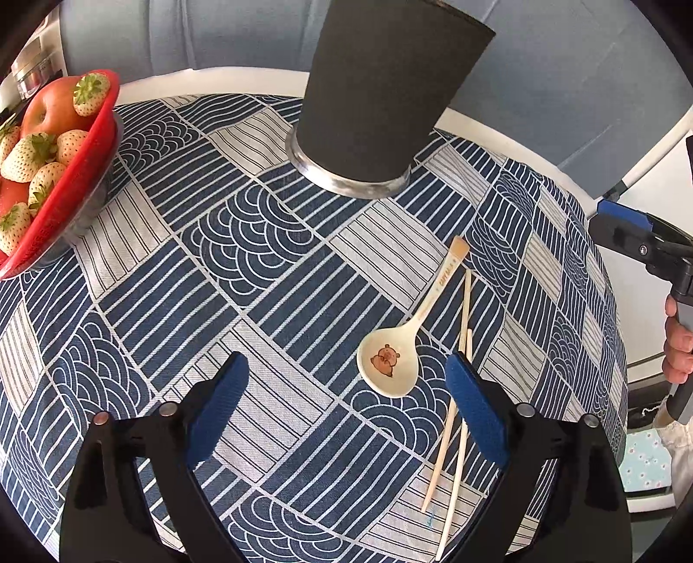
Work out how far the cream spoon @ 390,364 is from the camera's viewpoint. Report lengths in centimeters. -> ~15.8 cm
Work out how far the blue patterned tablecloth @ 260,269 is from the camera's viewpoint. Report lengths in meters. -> ~0.161 m
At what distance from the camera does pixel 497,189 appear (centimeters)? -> ~28.0 cm
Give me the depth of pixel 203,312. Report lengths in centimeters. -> ~14.1 cm
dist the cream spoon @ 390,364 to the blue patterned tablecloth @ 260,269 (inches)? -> ~3.9 in
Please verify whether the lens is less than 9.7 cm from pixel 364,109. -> no
